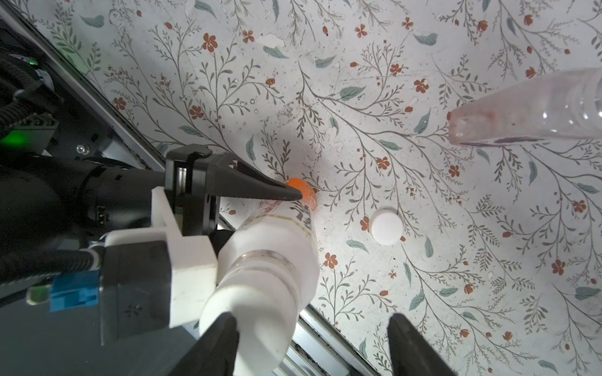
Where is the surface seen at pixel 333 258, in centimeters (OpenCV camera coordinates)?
(4.2, 8.4, 30.7)

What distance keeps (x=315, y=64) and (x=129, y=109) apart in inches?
9.11

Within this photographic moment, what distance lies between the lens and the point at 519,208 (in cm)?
28.8

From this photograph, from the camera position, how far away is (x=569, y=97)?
152 millimetres

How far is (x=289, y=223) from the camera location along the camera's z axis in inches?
5.97

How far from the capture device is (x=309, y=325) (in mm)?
320

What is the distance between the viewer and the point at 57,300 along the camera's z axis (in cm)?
10.3

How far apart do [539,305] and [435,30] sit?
0.347 meters

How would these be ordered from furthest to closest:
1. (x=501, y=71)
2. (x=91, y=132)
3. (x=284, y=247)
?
(x=91, y=132), (x=501, y=71), (x=284, y=247)

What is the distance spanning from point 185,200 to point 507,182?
35.5 centimetres

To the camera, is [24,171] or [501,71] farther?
[501,71]

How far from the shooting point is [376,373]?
1.045 ft

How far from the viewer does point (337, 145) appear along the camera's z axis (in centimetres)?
29.5

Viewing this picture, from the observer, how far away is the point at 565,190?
0.929 ft

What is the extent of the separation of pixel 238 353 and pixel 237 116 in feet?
0.828

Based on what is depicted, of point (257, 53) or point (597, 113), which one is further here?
point (257, 53)

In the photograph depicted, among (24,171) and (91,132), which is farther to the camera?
(91,132)

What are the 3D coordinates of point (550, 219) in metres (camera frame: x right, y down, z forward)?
(0.312, 0.037, 0.287)

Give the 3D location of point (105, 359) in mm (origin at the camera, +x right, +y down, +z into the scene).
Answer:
(-259, 214, 335)

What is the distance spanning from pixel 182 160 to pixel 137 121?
18.7 cm

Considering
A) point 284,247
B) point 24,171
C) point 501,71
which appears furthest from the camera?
point 501,71

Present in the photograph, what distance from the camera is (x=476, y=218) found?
0.959 ft

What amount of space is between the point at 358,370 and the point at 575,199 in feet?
1.120
